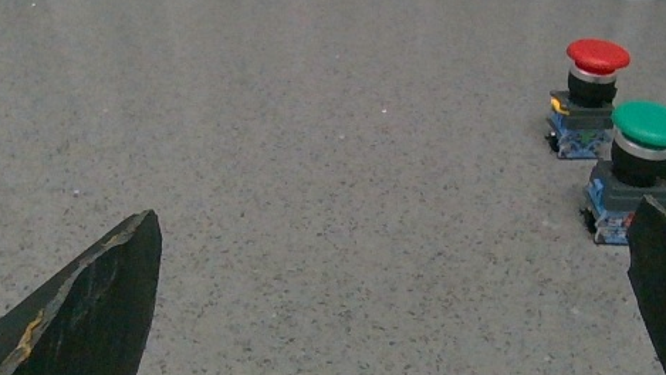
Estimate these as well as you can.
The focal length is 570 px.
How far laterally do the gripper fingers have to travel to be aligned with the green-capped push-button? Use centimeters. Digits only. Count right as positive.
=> 15.3
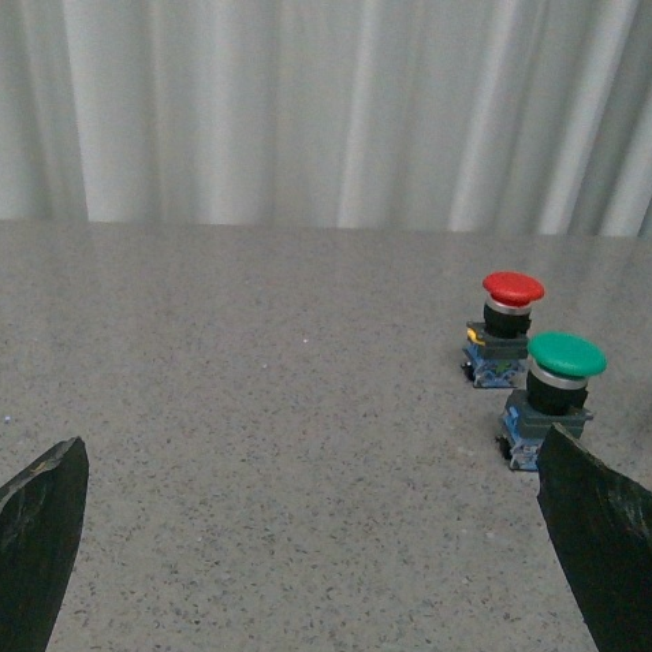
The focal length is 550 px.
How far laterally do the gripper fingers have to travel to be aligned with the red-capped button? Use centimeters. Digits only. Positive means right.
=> 15.9
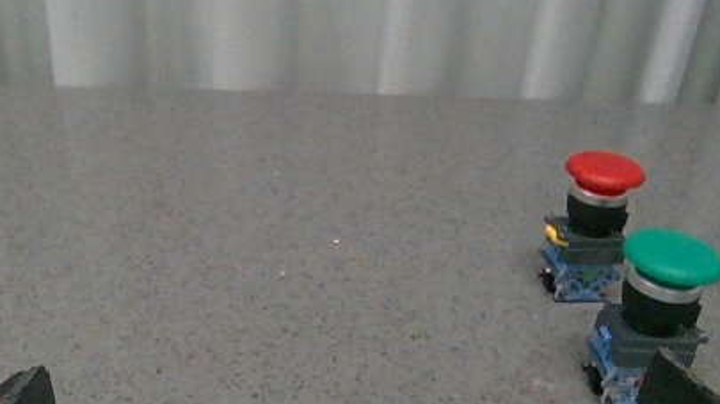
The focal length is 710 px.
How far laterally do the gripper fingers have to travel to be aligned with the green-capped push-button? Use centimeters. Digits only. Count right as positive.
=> 15.3
